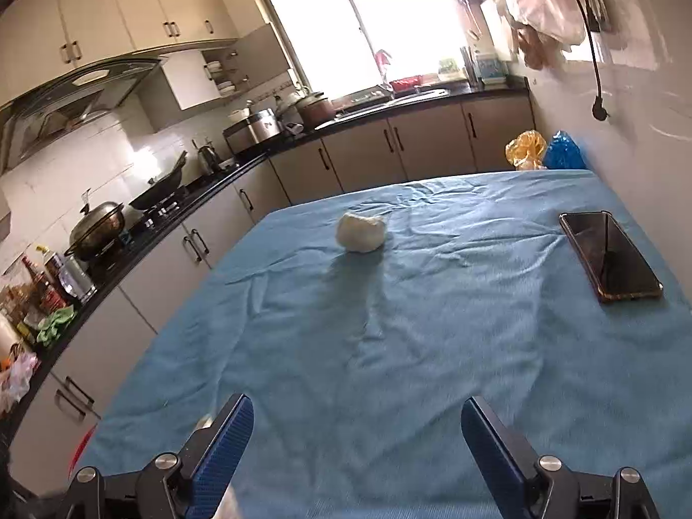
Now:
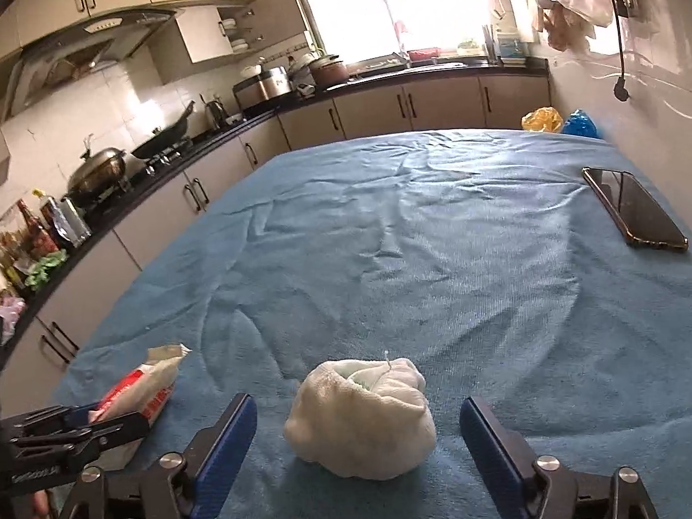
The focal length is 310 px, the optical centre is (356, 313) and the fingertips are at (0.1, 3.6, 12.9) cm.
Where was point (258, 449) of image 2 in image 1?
[271, 515]
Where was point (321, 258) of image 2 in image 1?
[314, 341]
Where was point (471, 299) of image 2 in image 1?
[442, 382]
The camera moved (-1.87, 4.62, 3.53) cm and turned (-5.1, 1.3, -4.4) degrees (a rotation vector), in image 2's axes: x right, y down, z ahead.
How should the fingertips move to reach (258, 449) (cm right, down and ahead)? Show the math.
Same point in image 1: (271, 515)
Lens distortion: too large to triangulate
Depth by eye ~ 15.7 cm
Right of the camera ~ -5.5 cm
Down from the camera ~ 7.7 cm
From the fingertips = (right, down, depth) - fingertips = (-5.5, 7.7, 15.7) - (0.1, 3.6, 12.9) = (-5.6, 4.1, 2.8) cm
Would closing now pinch that exact spot? no
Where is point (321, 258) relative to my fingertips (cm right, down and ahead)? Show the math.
Same point in image 1: (314, 341)
Lens distortion: small
Corrected for the turn = (314, 341) rotated by (5.1, -1.3, 4.4) degrees = (306, 310)
Parallax in y = 310 - 258 = 52 px
Pixels from centre = 310 - 313 = -3 px
Depth = (focal length * move down - pixels from centre * move ahead) / parallax = (310 * 4.62 - (-3) * 3.53) / 52 = (1432.2 - (-10.59)) / 52 = 1442.79 / 52 = 27.7 cm
Right of the camera = (x - centre x) * depth / focal length = (321 - 356) * 27.7 / 310 = -3.1 cm
Down from the camera = (y - centre y) * depth / focal length = (258 - 313) * 27.7 / 310 = -4.9 cm
From the fingertips = (right, down, depth) - fingertips = (-3.1, -4.9, 27.7) - (0.1, 3.6, 12.9) = (-3.2, -8.5, 14.8) cm
Would closing now pinch that exact spot? no
